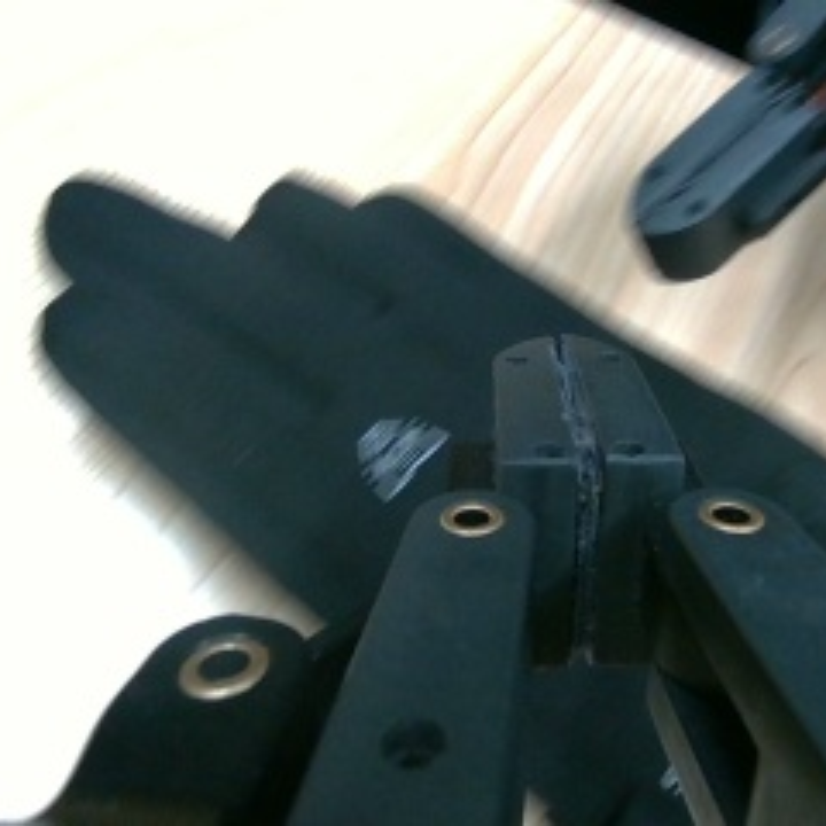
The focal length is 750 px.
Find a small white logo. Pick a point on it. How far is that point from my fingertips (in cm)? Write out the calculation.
Where the fingertips would meet: pixel (569, 426), depth ≈ 11.2 cm
Small white logo: pixel (397, 442), depth ≈ 14.9 cm
Forward = object depth - fingertip depth = 14.9 - 11.2 = 3.7 cm
Right of the fingertips ≈ -3.1 cm
Down from the fingertips ≈ 0.4 cm
Straight-line distance = √(forward² + right² + down²) = √(3.7² + (-3.1)² + 0.4²) = 4.8 cm
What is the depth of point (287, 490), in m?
0.145
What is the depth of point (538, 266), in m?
0.224
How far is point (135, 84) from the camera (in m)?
0.232
